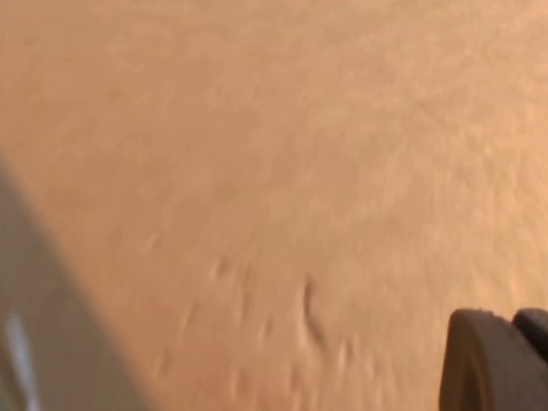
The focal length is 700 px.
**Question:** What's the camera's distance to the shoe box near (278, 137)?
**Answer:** Roughly 21.8 cm from the viewpoint.

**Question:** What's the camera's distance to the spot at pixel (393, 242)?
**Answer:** Roughly 19.4 cm from the viewpoint.

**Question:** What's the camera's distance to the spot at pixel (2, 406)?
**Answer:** Roughly 45.8 cm from the viewpoint.

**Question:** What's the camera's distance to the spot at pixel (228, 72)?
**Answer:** Roughly 23.7 cm from the viewpoint.

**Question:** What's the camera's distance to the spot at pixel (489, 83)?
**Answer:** Roughly 25.0 cm from the viewpoint.

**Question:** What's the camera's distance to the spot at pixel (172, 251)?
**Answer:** Roughly 18.2 cm from the viewpoint.

